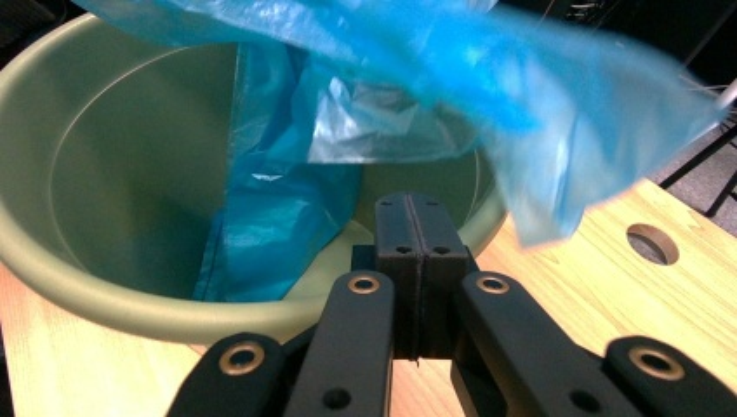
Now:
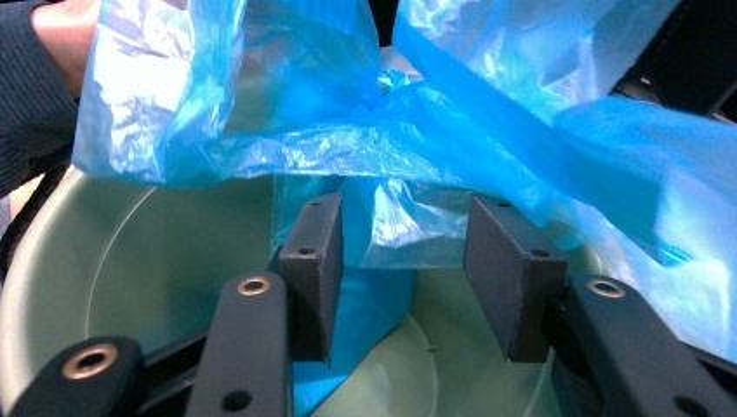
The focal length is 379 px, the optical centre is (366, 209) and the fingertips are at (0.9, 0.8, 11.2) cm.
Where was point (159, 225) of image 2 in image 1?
[125, 111]
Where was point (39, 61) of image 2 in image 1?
out of view
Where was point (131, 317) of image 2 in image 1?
[92, 213]
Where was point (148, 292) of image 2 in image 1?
[109, 188]
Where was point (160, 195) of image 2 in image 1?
[132, 76]
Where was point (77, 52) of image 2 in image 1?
out of view
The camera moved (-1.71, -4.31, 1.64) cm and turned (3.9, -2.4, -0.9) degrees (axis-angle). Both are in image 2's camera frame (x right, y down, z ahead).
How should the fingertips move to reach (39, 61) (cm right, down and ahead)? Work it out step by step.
Match in image 1: out of view, so can't triangulate
Depth by eye ≈ 22.2 cm
Right of the camera ≈ -19.4 cm
Down from the camera ≈ -8.8 cm
From the fingertips = (right, down, depth) - fingertips = (-19.4, -8.8, 22.2) - (0.9, 0.8, 11.2) = (-20.3, -9.6, 11.0) cm
Is that point where the fingertips would close? no
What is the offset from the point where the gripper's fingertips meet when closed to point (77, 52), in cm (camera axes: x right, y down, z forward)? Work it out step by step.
Match in image 1: out of view, so can't triangulate
Depth by eye ≈ 22.2 cm
Right of the camera ≈ -17.2 cm
Down from the camera ≈ -9.3 cm
From the fingertips = (right, down, depth) - fingertips = (-17.2, -9.3, 22.2) - (0.9, 0.8, 11.2) = (-18.1, -10.1, 11.0) cm
Is that point where the fingertips would close? no
